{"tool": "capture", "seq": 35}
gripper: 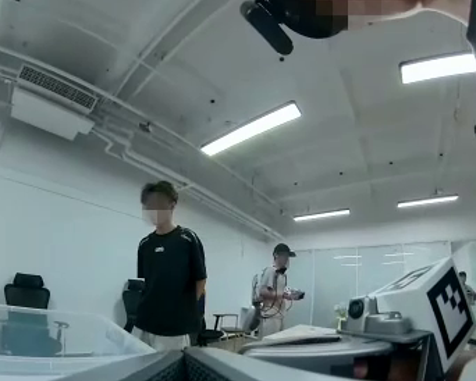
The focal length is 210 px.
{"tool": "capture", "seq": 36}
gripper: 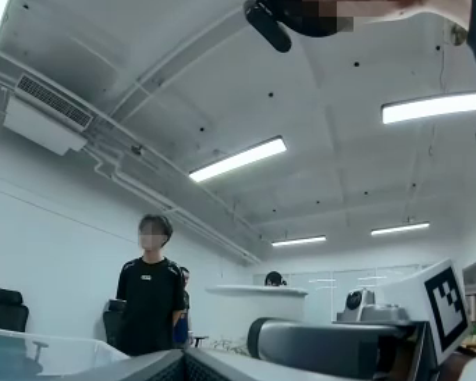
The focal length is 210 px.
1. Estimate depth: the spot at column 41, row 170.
Approximately 1.94m.
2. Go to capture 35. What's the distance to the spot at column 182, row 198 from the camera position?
I'd estimate 3.72m.
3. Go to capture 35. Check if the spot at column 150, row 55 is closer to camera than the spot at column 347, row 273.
Yep.
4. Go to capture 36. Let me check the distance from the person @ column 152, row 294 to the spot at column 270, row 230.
roughly 5.04m
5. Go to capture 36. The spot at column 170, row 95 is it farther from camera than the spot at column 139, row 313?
Yep.
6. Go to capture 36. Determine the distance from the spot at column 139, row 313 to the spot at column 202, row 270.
Around 3.19m, point to point.
